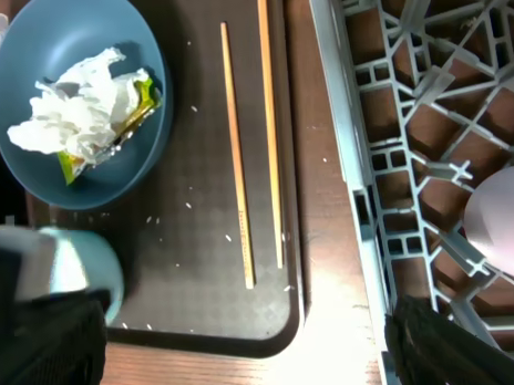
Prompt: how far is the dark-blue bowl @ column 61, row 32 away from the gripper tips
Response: 36.4 cm

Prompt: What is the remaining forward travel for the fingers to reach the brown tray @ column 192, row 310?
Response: 20.7 cm

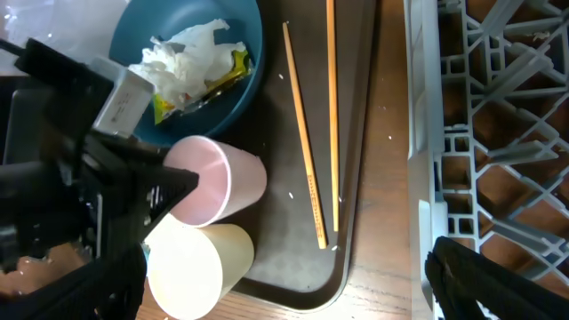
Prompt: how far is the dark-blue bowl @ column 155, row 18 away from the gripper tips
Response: 35.5 cm

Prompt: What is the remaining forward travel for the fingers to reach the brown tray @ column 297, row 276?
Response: 14.4 cm

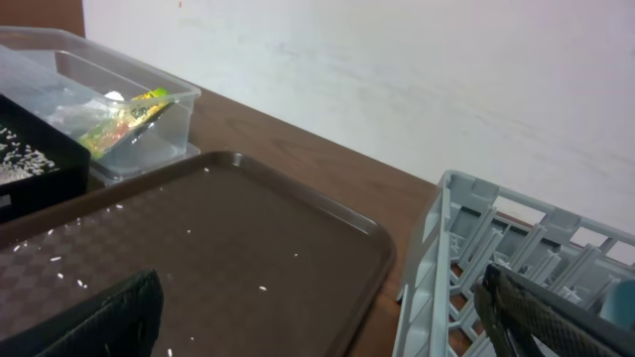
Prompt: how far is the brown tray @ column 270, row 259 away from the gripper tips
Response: 25.0 cm

